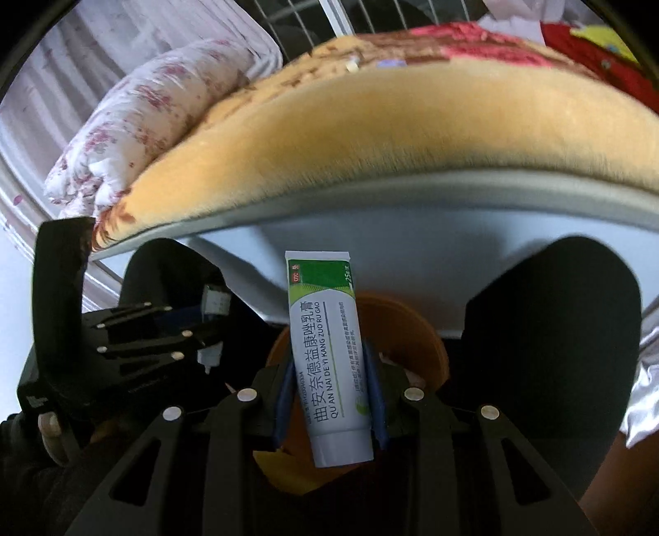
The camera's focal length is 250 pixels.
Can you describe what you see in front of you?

Your dark gripper is holding a white and green tube with Chinese characters on it, above a brown round container. Someone's knees in dark trousers are on either side. Beyond them is a bed with a fuzzy yellow blanket, a floral pillow and a pale curtain at the left.

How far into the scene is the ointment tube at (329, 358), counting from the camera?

From the lens, the ointment tube at (329, 358) is about 0.105 m away.

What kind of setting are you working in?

It looks like a bedside, with a bed covered by a fuzzy yellow blanket and a floral pillow just ahead.

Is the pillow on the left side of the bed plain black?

No, the pillow is white with a pink and red floral pattern.

